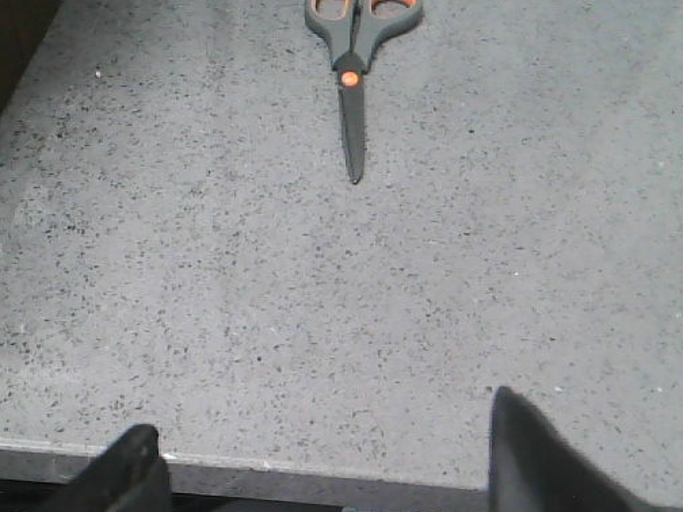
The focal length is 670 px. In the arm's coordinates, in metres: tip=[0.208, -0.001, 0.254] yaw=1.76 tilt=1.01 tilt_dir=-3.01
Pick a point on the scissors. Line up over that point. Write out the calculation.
Scissors: pixel (351, 57)
Going straight down, the gripper lands: below the picture
Error right in the picture ≈ 0.027 m
Error up in the picture ≈ 0.317 m
Picture right, in the arm's axes = (cos(yaw), sin(yaw)) = (cos(1.76), sin(1.76)) = (-0.188, 0.982)
Picture up, in the arm's axes = (-sin(yaw), cos(yaw)) = (-0.982, -0.188)
Move = error right * picture right + error up * picture up = 0.027 * (-0.188, 0.982) + 0.317 * (-0.982, -0.188) = (-0.316, -0.033) m
Target = tip + move = (0.208, -0.001) + (-0.316, -0.033) = (-0.108, -0.034) m
Distance to move = sqrt((-0.316)^2 + (-0.033)^2) = 0.318 m
Already lined up (within 0.02 m)? 0.318 >= 0.02, so no
